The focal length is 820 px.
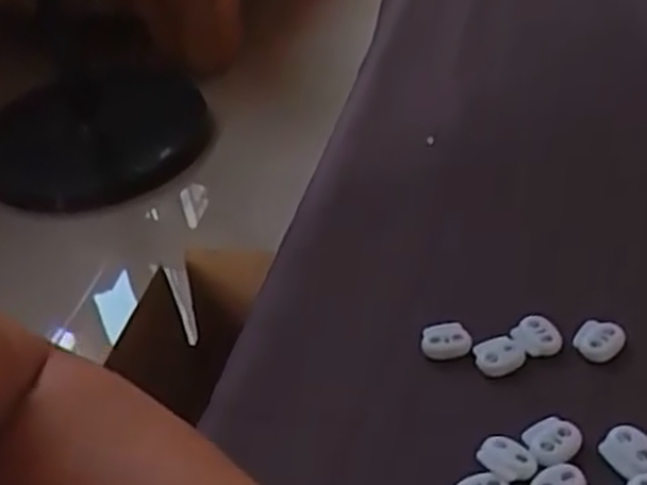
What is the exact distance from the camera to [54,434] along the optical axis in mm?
292

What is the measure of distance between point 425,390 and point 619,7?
0.424 m

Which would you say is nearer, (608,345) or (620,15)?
(608,345)

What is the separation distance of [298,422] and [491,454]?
9.5 cm

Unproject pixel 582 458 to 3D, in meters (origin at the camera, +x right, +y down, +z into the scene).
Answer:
(0.102, 0.085, 0.322)

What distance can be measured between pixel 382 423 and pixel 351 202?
0.611ft

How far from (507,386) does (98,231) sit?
4.624 ft

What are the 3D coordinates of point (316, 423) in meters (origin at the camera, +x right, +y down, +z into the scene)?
(-0.003, 0.084, 0.382)

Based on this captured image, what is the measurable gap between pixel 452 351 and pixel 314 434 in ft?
0.246

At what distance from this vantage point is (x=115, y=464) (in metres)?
0.282

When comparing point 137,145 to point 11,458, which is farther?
point 137,145

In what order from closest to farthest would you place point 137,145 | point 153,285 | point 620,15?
point 620,15
point 153,285
point 137,145

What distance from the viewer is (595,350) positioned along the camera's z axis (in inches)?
14.30

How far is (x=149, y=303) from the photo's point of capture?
31.92 inches

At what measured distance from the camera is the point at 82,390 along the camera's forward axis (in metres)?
0.308

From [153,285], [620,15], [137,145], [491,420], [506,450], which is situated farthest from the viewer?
[137,145]

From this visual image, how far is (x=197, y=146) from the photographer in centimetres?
160.5

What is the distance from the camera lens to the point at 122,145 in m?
1.642

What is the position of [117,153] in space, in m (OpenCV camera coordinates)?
(-0.411, -0.178, 1.652)

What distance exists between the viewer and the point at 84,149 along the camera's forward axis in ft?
5.508

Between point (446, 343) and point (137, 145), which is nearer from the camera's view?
point (446, 343)

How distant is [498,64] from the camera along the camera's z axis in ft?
1.979
